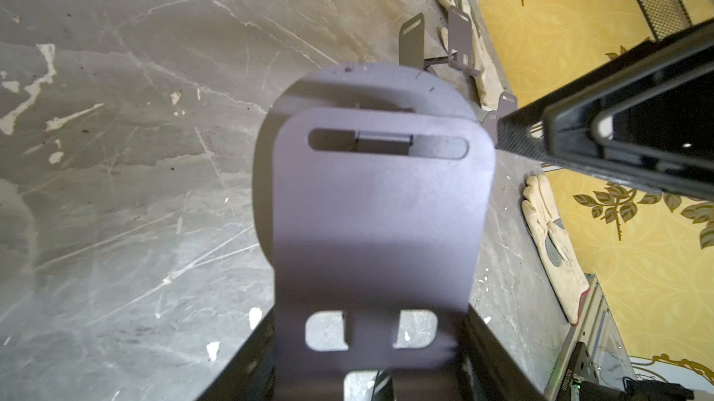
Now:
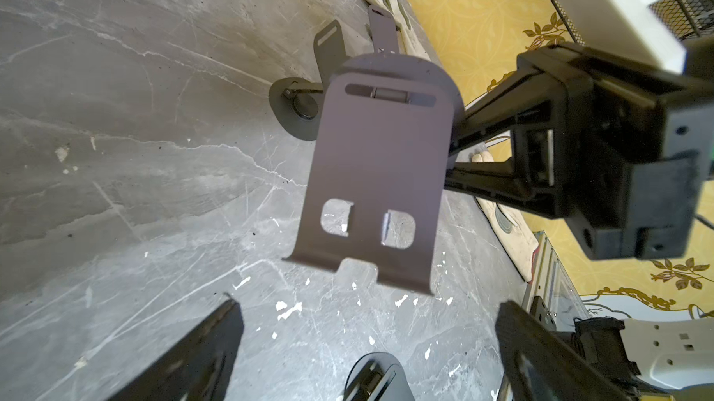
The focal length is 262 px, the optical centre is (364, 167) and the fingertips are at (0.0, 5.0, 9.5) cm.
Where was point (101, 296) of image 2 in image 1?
[188, 227]
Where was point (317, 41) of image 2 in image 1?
[403, 31]
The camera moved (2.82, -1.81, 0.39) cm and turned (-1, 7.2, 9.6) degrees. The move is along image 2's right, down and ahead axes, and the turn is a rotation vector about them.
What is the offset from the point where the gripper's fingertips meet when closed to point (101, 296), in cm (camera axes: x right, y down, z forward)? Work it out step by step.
In image 1: (188, 227)
Lens distortion: small
Without the rotation = (188, 227) rotated by (1, -7.2, -9.6) degrees = (151, 262)
Parallax in x = 151 − 101 = 50 px
Pixels from centre = 151 − 364 = -213 px
Depth = (focal length × move right − pixels from centre × move ahead) / parallax = (262 × 2.82 − (-213) × 0.39) / 50 = (738.84 − (-83.07)) / 50 = 821.91 / 50 = 16.4 cm
Right of the camera ≈ -16.6 cm
Down from the camera ≈ 7.6 cm
From the fingertips = (right, down, depth) − fingertips = (-16.6, 7.6, 16.4) − (0.0, 5.0, 9.5) = (-16.6, 2.6, 6.9) cm
Would closing now pinch that exact spot? no
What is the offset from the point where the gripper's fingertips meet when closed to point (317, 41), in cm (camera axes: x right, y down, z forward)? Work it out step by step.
In image 1: (403, 31)
Lens distortion: small, but non-square pixels can throw off triangulation
Estimated depth ≈ 23.8 cm
Right of the camera ≈ -4.3 cm
Down from the camera ≈ -10.8 cm
From the fingertips = (right, down, depth) − fingertips = (-4.3, -10.8, 23.8) − (0.0, 5.0, 9.5) = (-4.3, -15.8, 14.3) cm
Would closing now pinch that exact spot? no
